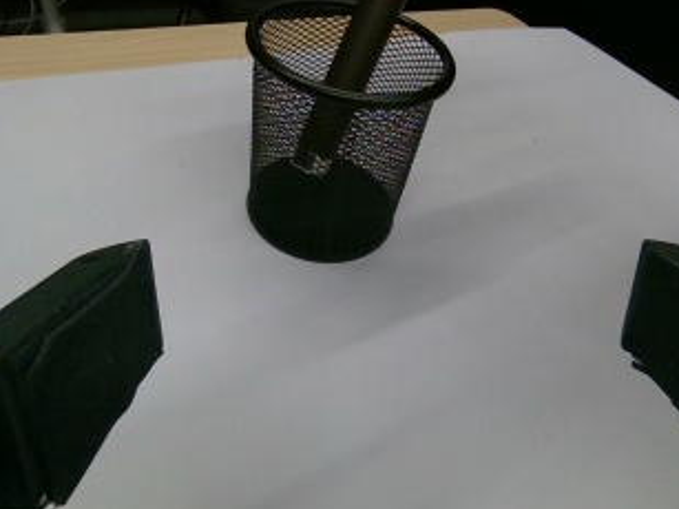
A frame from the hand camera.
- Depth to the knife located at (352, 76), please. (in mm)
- Roughly 184 millimeters.
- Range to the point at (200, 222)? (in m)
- Roughly 0.256 meters.
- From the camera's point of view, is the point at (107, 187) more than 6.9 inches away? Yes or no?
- Yes.
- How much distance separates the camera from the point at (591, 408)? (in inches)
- Roughly 8.6 inches.
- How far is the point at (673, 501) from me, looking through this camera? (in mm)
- Roughly 195 millimeters.
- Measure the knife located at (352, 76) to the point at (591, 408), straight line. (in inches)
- Roughly 7.2 inches.
